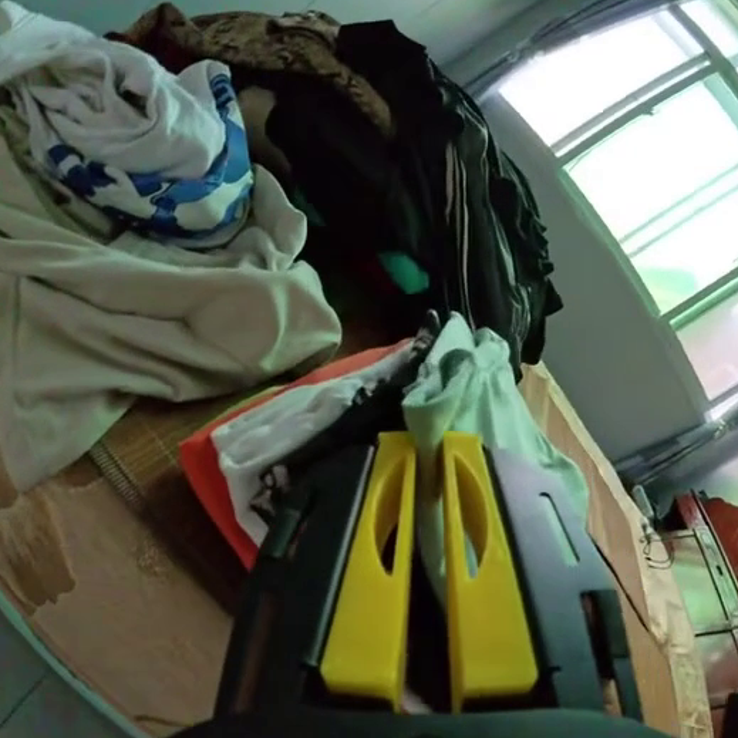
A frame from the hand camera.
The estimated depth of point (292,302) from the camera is 16.3 in.
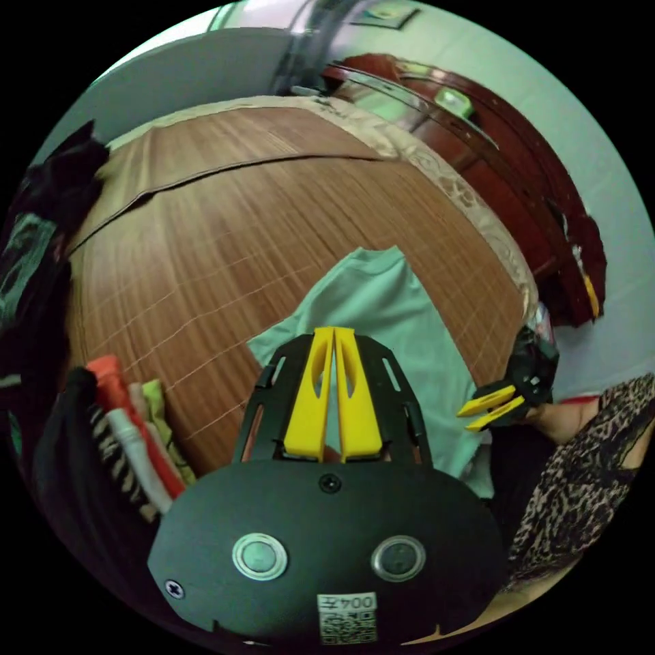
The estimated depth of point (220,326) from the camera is 10.4 in.
